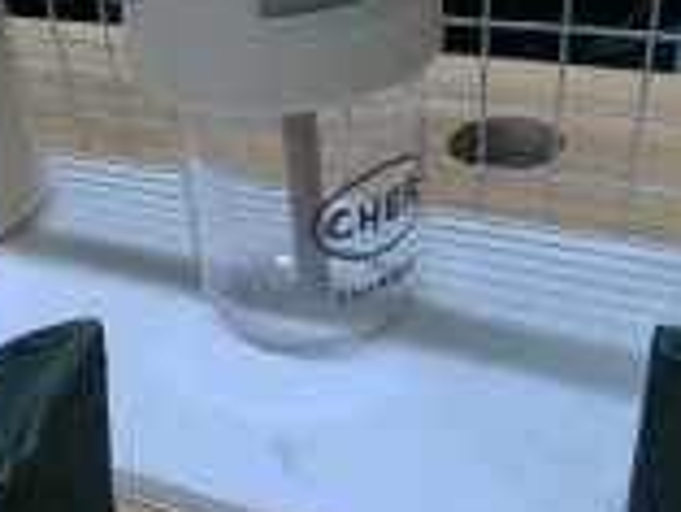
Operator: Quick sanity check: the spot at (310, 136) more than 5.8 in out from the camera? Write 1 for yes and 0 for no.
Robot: 1
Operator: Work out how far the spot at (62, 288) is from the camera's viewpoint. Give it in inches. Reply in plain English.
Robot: Along the camera's viewing axis, the spot at (62, 288) is 12.9 in out.
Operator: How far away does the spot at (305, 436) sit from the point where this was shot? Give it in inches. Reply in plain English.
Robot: In this image, the depth of the spot at (305, 436) is roughly 10.2 in.
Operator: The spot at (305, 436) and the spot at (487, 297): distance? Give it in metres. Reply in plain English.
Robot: The actual distance between the spot at (305, 436) and the spot at (487, 297) is close to 0.081 m.
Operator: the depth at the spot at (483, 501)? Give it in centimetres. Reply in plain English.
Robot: Relative to the camera, the spot at (483, 501) sits at a depth of 23.5 cm.
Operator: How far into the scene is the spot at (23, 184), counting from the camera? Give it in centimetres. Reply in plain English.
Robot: In this image, the depth of the spot at (23, 184) is roughly 35.7 cm.
